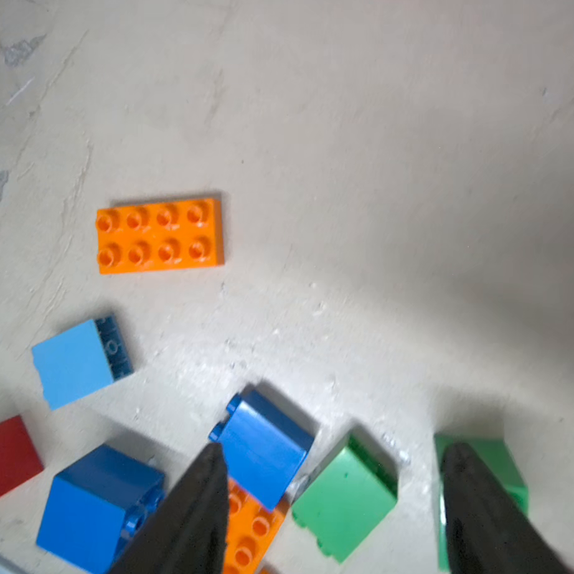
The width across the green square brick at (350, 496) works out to 4 centimetres.
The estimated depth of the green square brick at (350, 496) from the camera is 19 centimetres.
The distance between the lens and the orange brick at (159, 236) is 21 centimetres.
